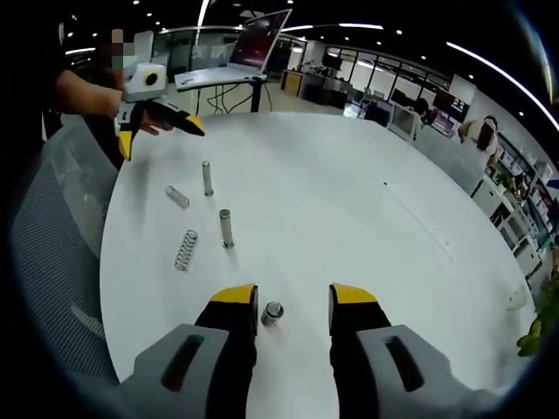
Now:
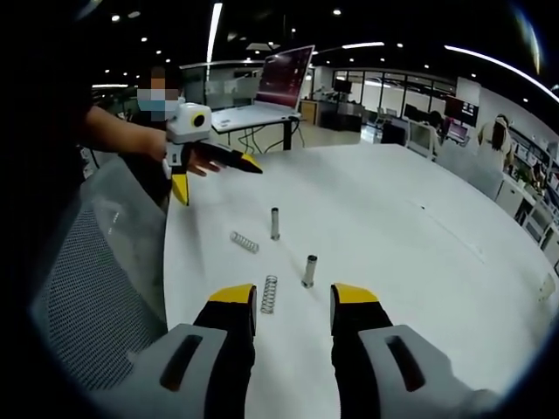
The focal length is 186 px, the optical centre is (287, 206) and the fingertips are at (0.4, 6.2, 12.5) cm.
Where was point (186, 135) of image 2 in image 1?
[138, 94]
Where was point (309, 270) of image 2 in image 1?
[224, 227]
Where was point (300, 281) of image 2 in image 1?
[222, 241]
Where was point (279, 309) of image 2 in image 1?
[194, 267]
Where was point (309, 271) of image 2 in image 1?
[225, 228]
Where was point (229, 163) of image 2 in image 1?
[175, 124]
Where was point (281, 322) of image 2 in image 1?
[195, 281]
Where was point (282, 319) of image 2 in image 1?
[197, 278]
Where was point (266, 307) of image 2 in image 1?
[181, 263]
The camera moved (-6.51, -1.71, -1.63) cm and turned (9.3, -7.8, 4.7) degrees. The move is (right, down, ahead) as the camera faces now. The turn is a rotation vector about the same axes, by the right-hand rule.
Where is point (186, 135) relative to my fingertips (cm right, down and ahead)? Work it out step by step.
Same point in image 1: (138, 94)
Lens distortion: too large to triangulate
Estimated depth ~ 24.2 cm
Right of the camera ~ -15.7 cm
Down from the camera ~ -10.9 cm
From the fingertips = (right, down, depth) - fingertips = (-15.7, -10.9, 24.2) - (0.4, 6.2, 12.5) = (-16.1, -17.1, 11.7) cm
Between the fingers? no
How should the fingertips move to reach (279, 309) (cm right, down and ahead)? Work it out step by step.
Same point in image 1: (194, 267)
Lens distortion: too large to triangulate
Estimated depth ~ 20.5 cm
Right of the camera ~ -1.1 cm
Down from the camera ~ 12.9 cm
From the fingertips = (right, down, depth) - fingertips = (-1.1, 12.9, 20.5) - (0.4, 6.2, 12.5) = (-1.5, 6.7, 8.0) cm
Between the fingers? no
